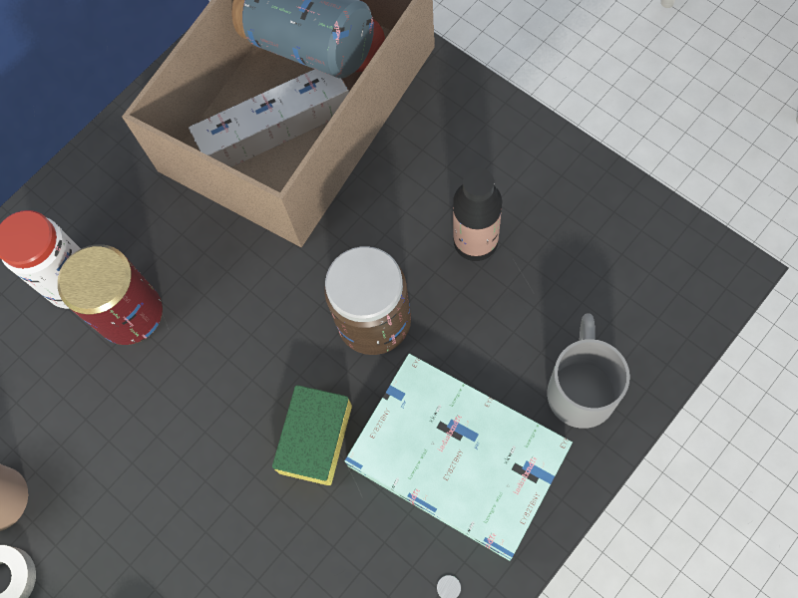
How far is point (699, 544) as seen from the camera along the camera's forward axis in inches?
60.54

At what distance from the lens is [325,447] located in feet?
2.921

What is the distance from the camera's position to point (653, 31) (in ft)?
6.223

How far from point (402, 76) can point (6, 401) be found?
56.4 cm

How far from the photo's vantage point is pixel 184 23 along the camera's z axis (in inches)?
61.51

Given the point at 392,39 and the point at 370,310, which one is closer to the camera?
the point at 370,310

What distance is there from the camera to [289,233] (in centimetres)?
98.3

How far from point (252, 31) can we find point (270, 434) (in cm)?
43.7

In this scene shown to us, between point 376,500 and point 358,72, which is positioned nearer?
point 376,500

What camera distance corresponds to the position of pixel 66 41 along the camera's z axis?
4.501 ft

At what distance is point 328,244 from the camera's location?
3.296 feet

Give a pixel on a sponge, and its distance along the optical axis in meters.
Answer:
(312, 435), 0.895 meters

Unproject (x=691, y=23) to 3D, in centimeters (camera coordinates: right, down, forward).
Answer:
(61.6, -58.0, 189.8)

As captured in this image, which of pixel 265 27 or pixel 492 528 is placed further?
pixel 265 27

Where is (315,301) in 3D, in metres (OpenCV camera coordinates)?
(-0.091, 0.003, 0.982)

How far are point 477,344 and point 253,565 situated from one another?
0.319 m

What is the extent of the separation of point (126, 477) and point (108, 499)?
0.028 metres

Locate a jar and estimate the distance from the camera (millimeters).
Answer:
(368, 300), 853 millimeters

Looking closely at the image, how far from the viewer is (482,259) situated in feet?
3.231
